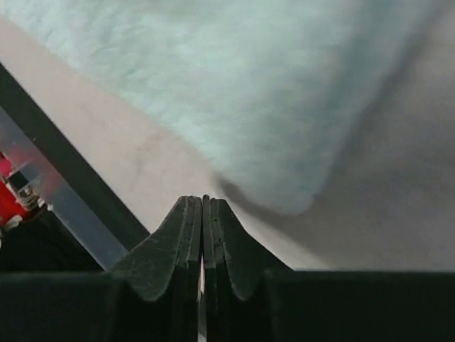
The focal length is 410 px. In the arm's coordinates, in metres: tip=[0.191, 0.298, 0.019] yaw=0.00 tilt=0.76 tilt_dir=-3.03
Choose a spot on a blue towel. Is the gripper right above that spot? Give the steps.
Blue towel: pixel (251, 22)
Going straight down, the gripper lands at: (215, 182)
Error right in the image ≈ 0.008 m
Error up in the image ≈ 0.077 m
Image right, in the arm's axes = (cos(yaw), sin(yaw)) = (cos(0.00), sin(0.00)) = (1.000, 0.000)
Image up, in the arm's axes = (-sin(yaw), cos(yaw)) = (0.000, 1.000)
Move = error right · image right + error up · image up = 0.008 · (1.000, 0.000) + 0.077 · (0.000, 1.000) = (0.008, 0.077) m
Target = tip + move = (0.191, 0.298) + (0.008, 0.077) = (0.199, 0.375) m
Distance to move = √(0.008² + 0.077²) = 0.077 m
Lined up (within 0.02 m)? 0.077 ≥ 0.02, so no
